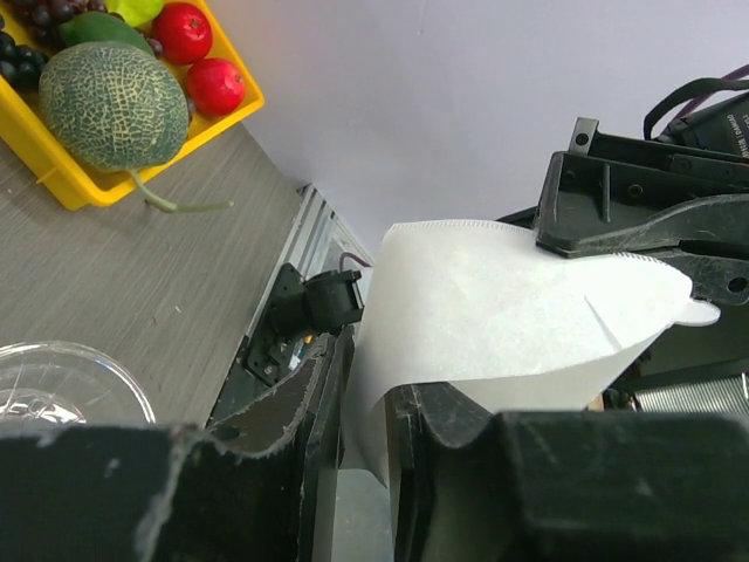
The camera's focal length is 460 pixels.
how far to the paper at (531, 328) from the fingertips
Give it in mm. About 52 mm.
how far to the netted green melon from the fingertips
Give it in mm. About 354 mm.
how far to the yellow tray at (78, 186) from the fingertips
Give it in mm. About 385 mm.
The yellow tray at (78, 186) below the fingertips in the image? No.
